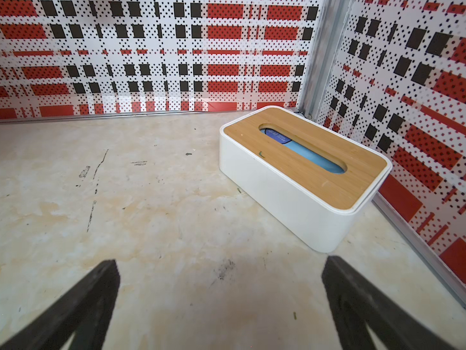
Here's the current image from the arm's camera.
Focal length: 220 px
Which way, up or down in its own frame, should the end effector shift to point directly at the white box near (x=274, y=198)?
down

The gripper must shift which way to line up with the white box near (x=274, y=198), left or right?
right

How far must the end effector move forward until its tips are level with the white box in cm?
13.2 cm

